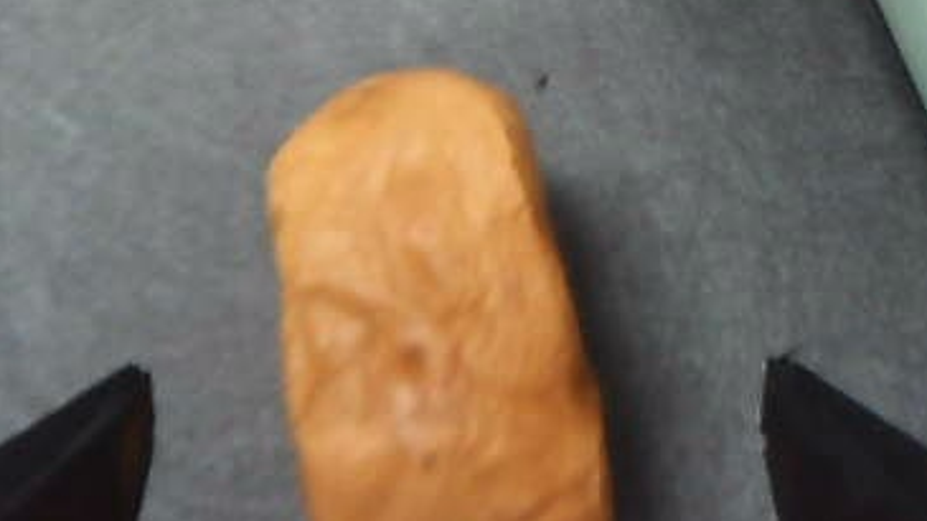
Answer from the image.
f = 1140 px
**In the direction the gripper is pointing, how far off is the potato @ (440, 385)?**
about 1.6 in

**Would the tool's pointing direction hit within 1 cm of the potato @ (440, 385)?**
nope

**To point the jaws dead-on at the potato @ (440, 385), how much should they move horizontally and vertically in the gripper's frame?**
0.1 in to the left, then 1.0 in down

